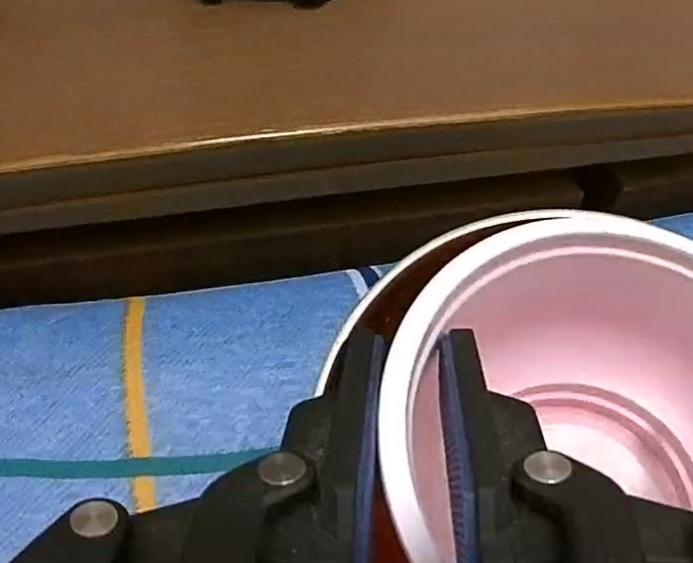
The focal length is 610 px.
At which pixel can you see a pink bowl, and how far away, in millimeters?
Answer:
<606, 332>, 152 mm
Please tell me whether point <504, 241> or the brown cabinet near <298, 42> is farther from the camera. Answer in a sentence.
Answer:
That's the brown cabinet near <298, 42>.
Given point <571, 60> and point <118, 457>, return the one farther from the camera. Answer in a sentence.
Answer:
Point <571, 60> lies farther out.
